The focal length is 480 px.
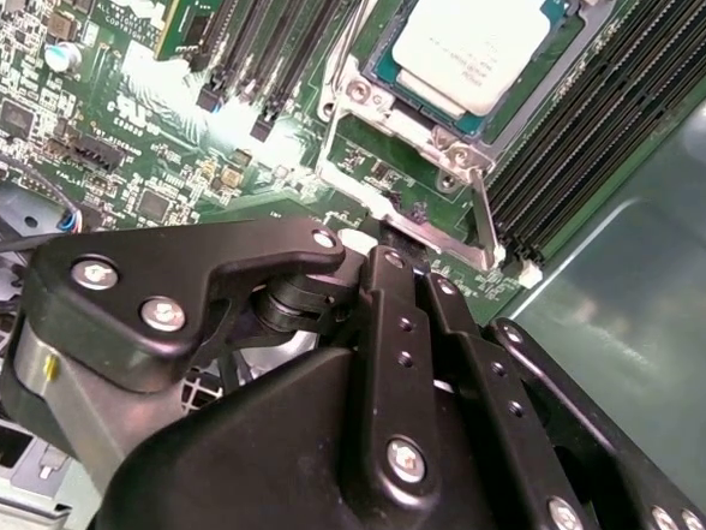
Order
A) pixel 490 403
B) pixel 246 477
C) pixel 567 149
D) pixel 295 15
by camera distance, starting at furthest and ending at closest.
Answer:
pixel 567 149 → pixel 295 15 → pixel 490 403 → pixel 246 477

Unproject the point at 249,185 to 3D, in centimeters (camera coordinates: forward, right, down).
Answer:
(19.7, -4.3, -3.3)

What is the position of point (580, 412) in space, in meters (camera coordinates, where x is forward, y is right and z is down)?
(0.100, 0.048, 0.031)

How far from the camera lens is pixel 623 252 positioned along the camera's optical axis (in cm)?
18.4

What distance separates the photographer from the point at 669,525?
0.255 ft

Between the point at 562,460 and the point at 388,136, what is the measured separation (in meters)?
0.13

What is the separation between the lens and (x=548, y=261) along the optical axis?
215 mm

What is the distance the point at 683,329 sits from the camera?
0.487ft

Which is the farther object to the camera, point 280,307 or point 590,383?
point 590,383

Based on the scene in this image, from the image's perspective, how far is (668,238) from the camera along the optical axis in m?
0.17

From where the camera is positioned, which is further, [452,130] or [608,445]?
[452,130]

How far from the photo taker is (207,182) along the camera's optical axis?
0.643ft

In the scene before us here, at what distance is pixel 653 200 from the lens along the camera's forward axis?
0.18 meters

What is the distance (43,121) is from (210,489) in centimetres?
18.4

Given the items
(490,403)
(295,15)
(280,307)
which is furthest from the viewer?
(295,15)

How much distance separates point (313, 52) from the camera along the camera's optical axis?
0.551 feet

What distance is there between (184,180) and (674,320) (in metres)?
0.19

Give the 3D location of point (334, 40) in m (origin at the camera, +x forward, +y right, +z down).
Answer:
(0.166, -0.007, -0.079)

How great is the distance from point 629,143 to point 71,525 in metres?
0.27

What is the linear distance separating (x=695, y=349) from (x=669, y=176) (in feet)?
0.24

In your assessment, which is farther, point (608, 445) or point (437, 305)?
point (437, 305)

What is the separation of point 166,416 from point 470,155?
15.1cm

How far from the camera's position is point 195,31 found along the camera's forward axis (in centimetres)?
15.0
